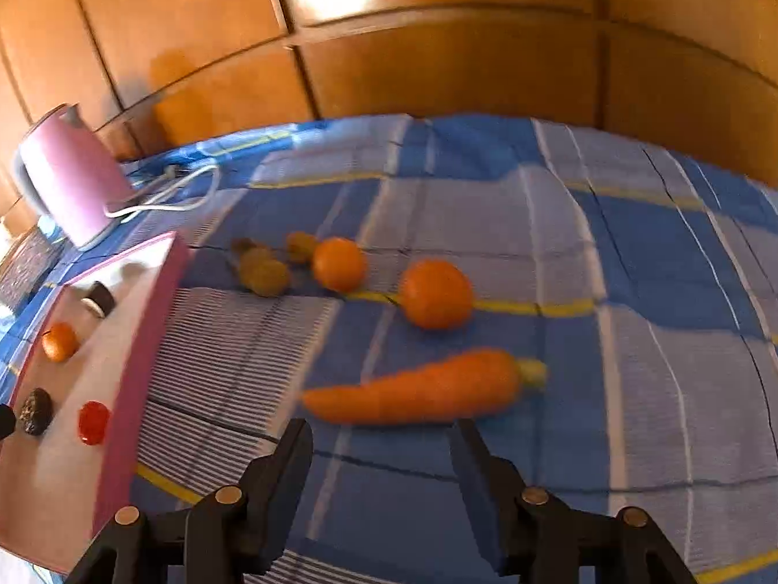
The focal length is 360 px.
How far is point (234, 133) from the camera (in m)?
0.461
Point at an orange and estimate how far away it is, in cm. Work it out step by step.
Location: (438, 300)
Edges: (399, 294), (472, 294)
Size in pixels = 472 - 399 = 73 px
True size ≈ 4.1 cm
Distance from the camera = focal length × true size / size in pixels = 360 × 4.1 / 73 = 20.2 cm
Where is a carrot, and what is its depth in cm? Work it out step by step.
Location: (476, 383)
Edges: (420, 367), (433, 422)
Size in pixels = √((433 - 420)² + (422 - 367)²) = 57 px
True size ≈ 2.6 cm
Distance from the camera = focal length × true size / size in pixels = 360 × 2.6 / 57 = 16.4 cm
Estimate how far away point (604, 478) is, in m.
0.129
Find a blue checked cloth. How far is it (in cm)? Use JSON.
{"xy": [672, 294], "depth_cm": 18.6}
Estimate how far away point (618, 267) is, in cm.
20.0
